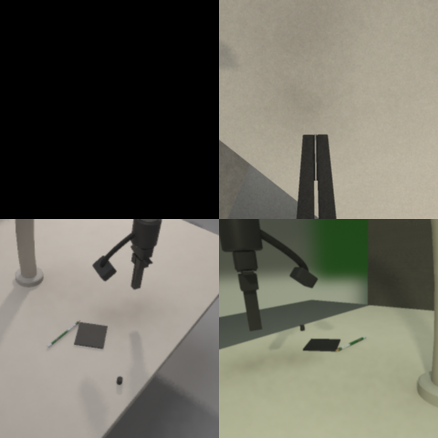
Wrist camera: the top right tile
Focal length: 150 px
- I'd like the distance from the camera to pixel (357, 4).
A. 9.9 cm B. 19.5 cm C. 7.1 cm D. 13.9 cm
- D
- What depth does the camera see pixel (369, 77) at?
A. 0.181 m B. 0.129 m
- A
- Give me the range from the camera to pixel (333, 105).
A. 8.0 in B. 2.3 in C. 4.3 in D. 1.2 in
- A
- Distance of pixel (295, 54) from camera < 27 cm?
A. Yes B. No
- A
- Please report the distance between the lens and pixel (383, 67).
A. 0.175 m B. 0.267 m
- A
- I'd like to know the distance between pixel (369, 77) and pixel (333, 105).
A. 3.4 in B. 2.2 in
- B
